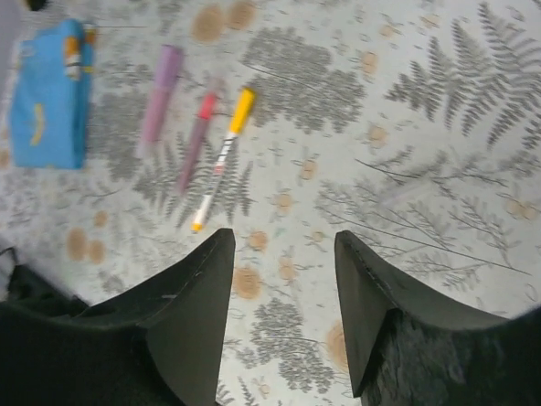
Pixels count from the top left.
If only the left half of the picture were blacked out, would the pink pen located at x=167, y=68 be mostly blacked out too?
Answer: yes
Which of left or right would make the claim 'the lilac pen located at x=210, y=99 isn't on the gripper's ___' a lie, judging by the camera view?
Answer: left
